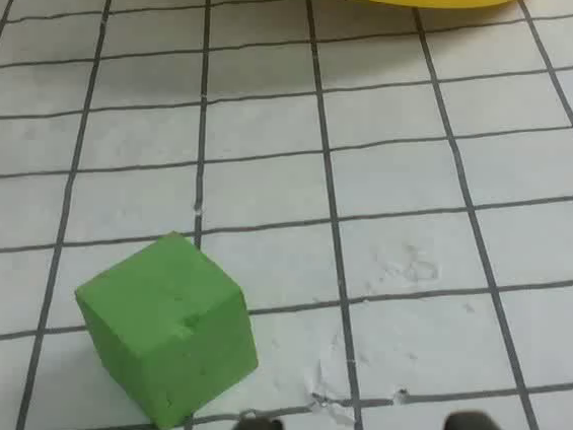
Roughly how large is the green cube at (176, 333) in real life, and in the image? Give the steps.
Real span ≈ 4.8 cm
Edge pixels: (124, 259), (219, 394)
Span in the image = sqrt((219 - 124)^2 + (394 - 259)^2) = 165 px
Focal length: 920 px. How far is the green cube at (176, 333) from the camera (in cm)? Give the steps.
Distance from the camera = focal length * real span / span in the image = 920 * 4.8 / 165 = 26.8 cm
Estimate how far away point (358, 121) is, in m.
0.364
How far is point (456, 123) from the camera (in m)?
0.358
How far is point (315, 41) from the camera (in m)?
0.410
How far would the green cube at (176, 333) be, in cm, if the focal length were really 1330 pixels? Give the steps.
Distance from the camera = focal length * real span / span in the image = 1330 * 4.8 / 165 = 38.7 cm
